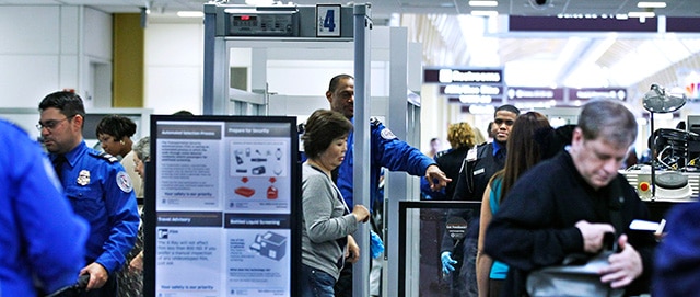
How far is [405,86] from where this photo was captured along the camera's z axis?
20.2ft

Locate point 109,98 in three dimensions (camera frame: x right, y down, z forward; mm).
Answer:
(-3552, -744, 17469)

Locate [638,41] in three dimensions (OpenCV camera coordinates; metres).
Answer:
(9.43, -3.51, 38.66)

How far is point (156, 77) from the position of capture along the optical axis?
17734 millimetres

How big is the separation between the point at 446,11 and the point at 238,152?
13637mm

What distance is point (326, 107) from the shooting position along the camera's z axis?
7180 mm

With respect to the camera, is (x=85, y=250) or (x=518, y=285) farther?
(x=85, y=250)

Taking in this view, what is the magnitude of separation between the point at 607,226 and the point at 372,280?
4716mm

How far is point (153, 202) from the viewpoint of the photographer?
4.35 metres

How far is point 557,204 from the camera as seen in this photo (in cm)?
340

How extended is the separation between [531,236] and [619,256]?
251 mm

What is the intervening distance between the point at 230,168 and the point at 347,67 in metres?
11.4

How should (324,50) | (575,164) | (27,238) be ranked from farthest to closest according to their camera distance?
(324,50) → (575,164) → (27,238)

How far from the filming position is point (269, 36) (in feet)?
15.9

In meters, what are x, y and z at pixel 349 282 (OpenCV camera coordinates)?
(0.00, 0.60, 5.30)

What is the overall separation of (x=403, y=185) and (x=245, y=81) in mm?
10990

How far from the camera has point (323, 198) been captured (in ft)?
15.6

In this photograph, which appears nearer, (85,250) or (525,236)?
(525,236)

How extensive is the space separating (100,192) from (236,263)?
2.78ft

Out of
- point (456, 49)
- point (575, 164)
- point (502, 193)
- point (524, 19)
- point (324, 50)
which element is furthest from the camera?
point (456, 49)

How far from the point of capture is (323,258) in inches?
190

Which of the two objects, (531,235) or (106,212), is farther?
(106,212)

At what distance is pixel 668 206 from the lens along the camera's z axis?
6367mm
